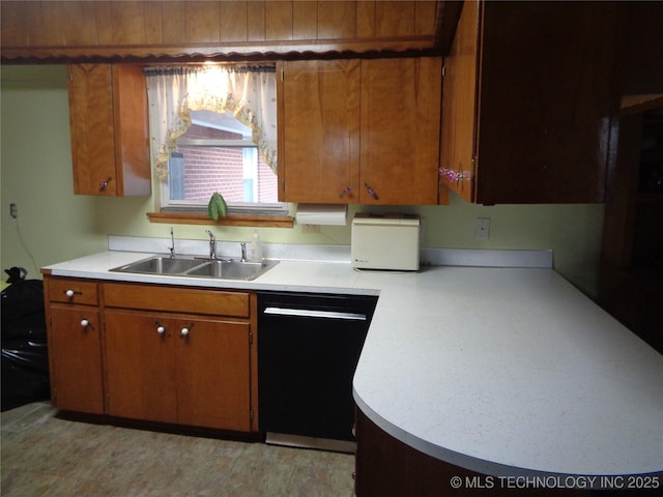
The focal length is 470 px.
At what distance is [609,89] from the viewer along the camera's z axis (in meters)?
1.18

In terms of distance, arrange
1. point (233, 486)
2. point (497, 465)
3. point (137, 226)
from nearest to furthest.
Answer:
point (497, 465)
point (233, 486)
point (137, 226)

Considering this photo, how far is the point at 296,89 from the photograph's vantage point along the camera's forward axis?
239cm

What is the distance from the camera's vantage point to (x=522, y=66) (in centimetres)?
118

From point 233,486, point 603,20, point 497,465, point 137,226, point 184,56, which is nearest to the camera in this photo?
point 497,465

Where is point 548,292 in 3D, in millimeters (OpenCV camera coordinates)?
(950, 193, 2055)

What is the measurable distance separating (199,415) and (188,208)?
1.26m

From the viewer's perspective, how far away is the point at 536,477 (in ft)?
2.74

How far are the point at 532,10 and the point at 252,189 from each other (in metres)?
2.03

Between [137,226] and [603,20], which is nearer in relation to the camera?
[603,20]

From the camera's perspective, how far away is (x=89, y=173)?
268cm

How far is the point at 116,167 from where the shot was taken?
265 centimetres

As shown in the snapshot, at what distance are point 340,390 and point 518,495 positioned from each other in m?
1.21

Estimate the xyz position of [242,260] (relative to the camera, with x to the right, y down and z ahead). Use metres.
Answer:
(-0.52, 0.07, 2.77)

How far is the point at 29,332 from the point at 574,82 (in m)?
2.98

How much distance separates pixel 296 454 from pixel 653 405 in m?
1.72

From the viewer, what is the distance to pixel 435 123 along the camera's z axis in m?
2.29

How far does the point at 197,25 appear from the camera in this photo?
245 cm

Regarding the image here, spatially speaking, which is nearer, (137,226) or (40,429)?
(40,429)

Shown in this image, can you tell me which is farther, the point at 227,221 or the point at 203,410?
the point at 227,221

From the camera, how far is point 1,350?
8.84ft

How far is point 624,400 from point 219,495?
1.68 meters

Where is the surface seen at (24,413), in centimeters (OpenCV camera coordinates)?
(-176, 94, 268)
